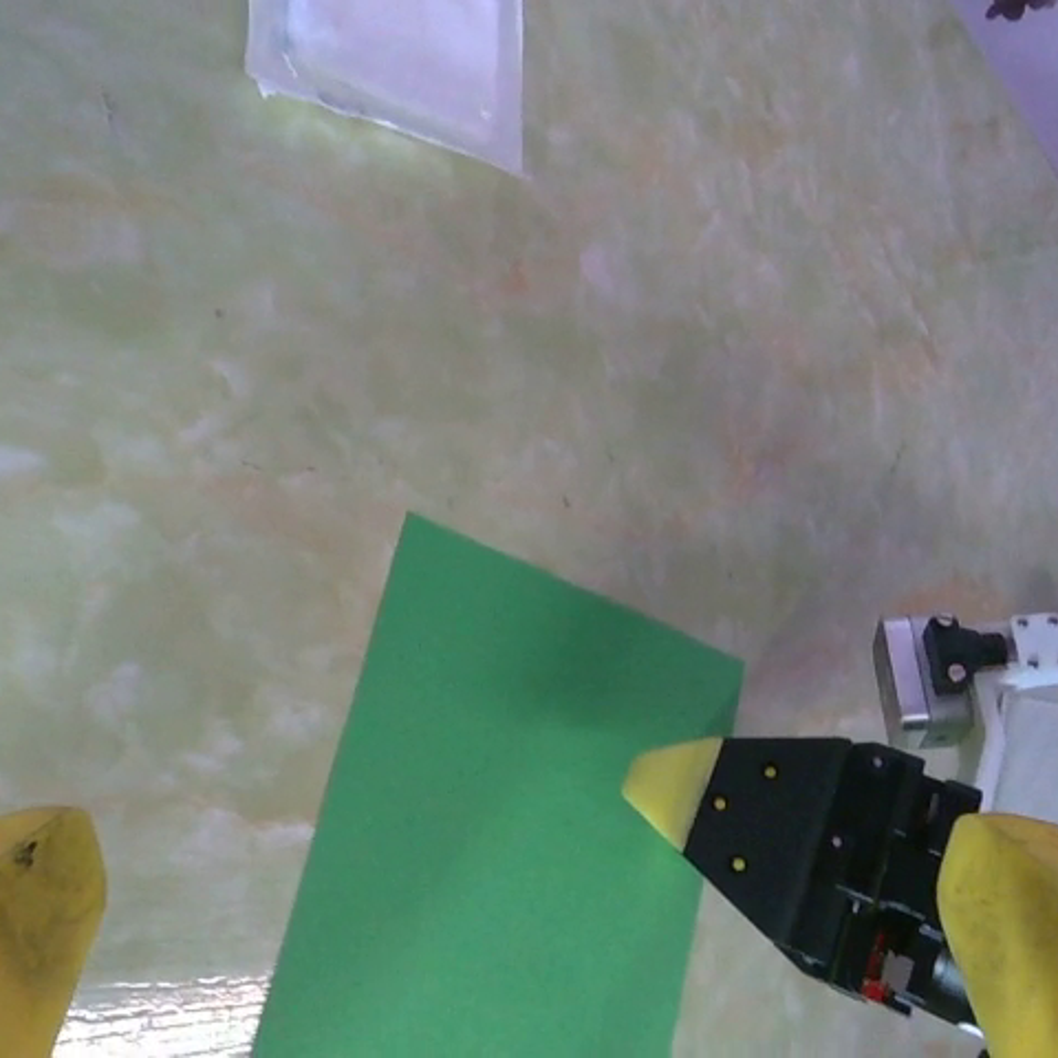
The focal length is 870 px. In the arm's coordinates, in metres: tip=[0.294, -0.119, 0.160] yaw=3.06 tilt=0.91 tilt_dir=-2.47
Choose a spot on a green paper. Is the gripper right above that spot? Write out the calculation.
Green paper: pixel (492, 909)
Where the gripper would land: (93, 678)
Gap right in the picture ~ 0.129 m
Gap up in the picture ~ -0.086 m
Picture right, in the arm's axes = (cos(yaw), sin(yaw)) = (cos(3.06), sin(3.06)) = (-0.997, 0.082)
Picture up, in the arm's axes = (-sin(yaw), cos(yaw)) = (-0.082, -0.997)
Move = gap right * picture right + gap up * picture up = 0.129 * (-0.997, 0.082) + (-0.086) * (-0.082, -0.997) = (-0.122, 0.096) m
Target = tip + move = (0.294, -0.119) + (-0.122, 0.096) = (0.172, -0.023) m
Distance to move = sqrt((-0.122)**2 + 0.096**2) = 0.155 m
Lined up (within 0.02 m)? 0.155 >= 0.02, so no
